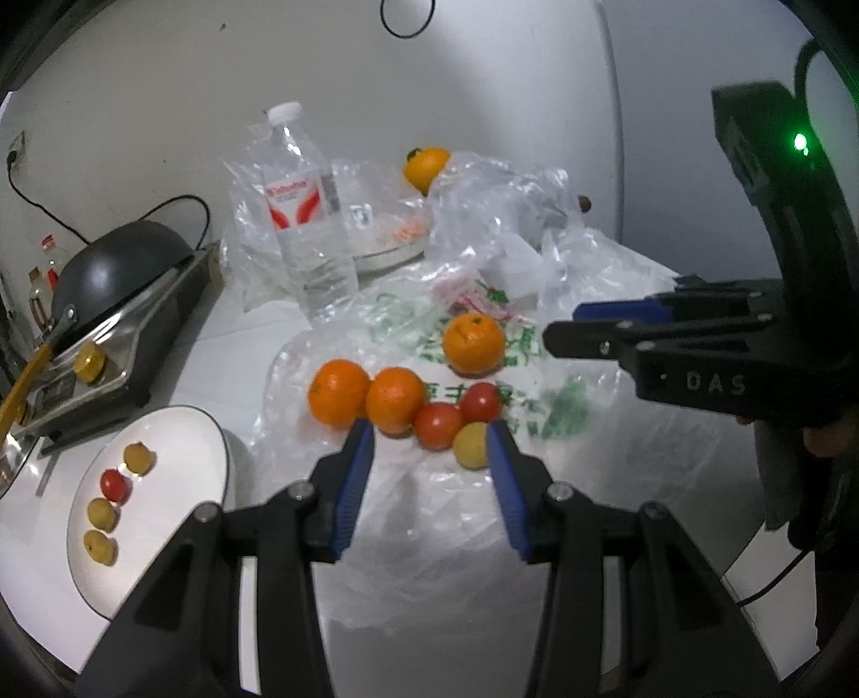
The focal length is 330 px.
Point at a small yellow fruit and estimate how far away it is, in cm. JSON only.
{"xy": [471, 446], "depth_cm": 16.5}
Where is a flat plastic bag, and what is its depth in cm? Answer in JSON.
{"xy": [441, 500], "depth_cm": 15.9}
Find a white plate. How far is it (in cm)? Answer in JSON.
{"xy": [177, 441], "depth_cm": 19.2}
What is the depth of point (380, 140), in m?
0.541
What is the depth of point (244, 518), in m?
0.069
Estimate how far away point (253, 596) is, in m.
0.115
